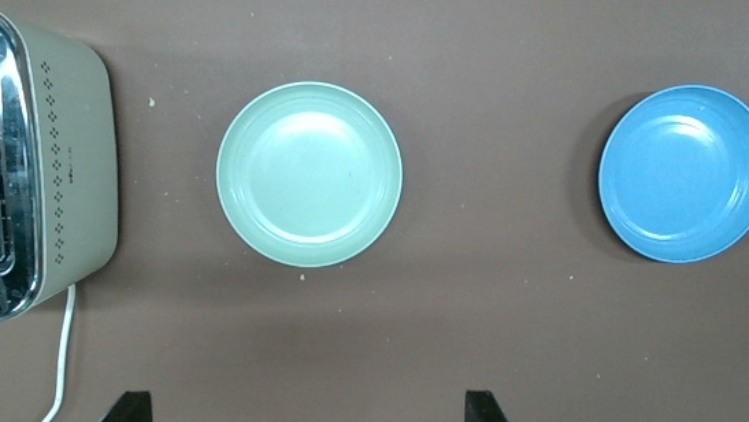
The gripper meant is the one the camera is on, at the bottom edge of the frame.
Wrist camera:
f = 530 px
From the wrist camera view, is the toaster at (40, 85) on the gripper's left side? yep
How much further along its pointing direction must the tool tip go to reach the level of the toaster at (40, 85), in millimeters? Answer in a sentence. Ignoring sideways offset, the toaster at (40, 85) is ahead of the fingertips along the tool axis by 266mm.
